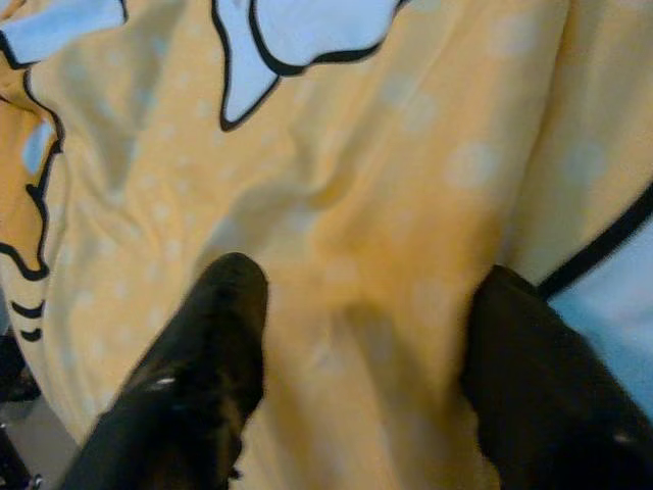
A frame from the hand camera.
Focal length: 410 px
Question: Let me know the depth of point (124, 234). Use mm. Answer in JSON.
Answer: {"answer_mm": 211}

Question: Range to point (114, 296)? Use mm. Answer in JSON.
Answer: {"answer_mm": 206}

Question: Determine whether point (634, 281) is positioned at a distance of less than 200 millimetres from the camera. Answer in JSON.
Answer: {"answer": true}

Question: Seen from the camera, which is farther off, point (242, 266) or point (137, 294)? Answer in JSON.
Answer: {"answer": "point (137, 294)"}

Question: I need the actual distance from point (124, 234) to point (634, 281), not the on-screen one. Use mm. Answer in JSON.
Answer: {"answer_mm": 209}

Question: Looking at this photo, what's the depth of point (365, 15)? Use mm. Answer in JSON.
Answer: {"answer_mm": 131}

